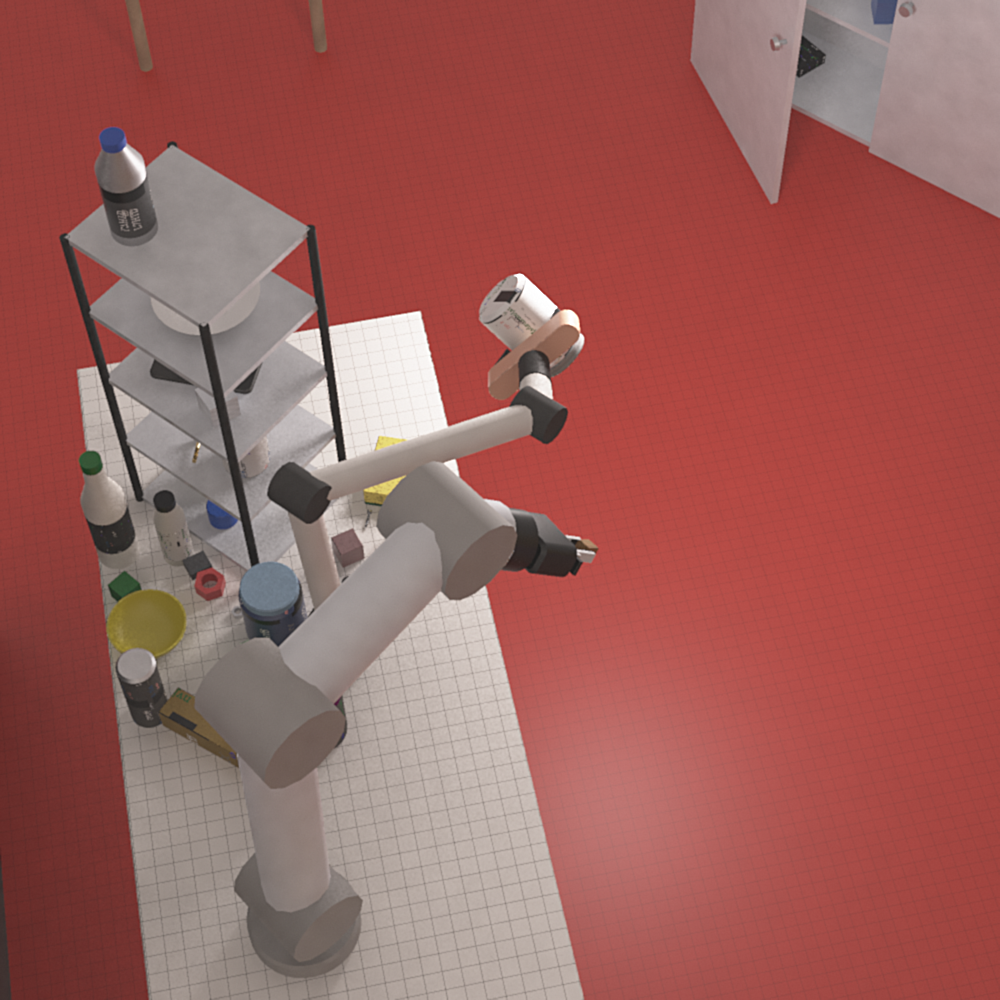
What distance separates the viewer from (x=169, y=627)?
9.397 feet

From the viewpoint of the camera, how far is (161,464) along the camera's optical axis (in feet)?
9.318

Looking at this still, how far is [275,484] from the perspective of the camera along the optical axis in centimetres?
243.9

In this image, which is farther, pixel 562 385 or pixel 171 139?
pixel 171 139

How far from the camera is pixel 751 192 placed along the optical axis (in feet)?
13.818

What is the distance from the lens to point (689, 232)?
13.628 feet

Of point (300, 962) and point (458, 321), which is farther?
point (458, 321)

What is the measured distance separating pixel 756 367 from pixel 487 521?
5.834 feet

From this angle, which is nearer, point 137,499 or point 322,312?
point 322,312

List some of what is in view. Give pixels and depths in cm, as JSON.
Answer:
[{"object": "can", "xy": [141, 686], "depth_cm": 268.2}, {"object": "bottle", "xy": [171, 528], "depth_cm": 284.4}]

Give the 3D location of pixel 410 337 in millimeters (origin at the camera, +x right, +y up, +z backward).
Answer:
(-138, 250, -3150)

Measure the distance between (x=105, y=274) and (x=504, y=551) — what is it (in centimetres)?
202.1

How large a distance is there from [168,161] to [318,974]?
104.1 cm

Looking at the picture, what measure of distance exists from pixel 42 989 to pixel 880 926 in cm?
135.6

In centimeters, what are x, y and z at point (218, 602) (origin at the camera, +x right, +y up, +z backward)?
(-39.8, -14.5, -289.0)

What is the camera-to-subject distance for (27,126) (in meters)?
4.347

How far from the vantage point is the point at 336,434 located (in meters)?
2.865

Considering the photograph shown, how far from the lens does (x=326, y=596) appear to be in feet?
8.656
